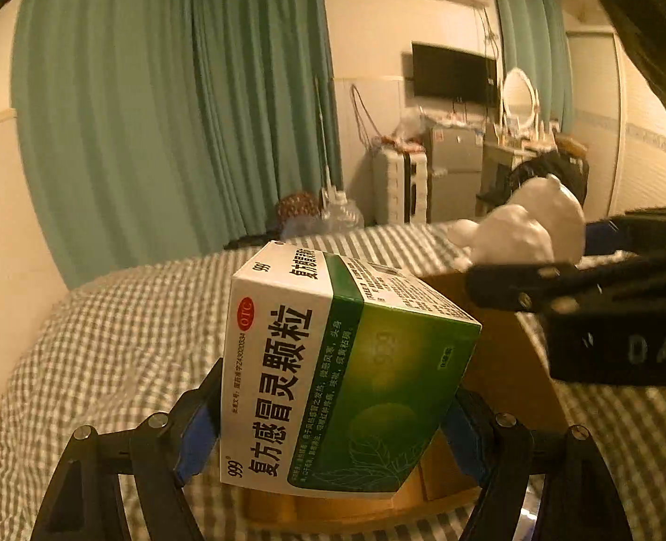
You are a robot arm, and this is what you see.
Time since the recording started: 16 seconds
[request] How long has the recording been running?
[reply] It has been running for 16 seconds.
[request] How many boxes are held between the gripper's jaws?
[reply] The gripper is holding one box.
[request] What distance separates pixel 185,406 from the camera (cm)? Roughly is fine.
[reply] roughly 8 centimeters
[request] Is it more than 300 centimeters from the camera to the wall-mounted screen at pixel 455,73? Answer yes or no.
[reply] no
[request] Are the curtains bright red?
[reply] No, they are teal green.
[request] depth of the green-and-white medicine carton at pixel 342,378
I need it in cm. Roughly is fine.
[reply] roughly 9 centimeters
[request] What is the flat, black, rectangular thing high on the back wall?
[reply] It is a television screen.
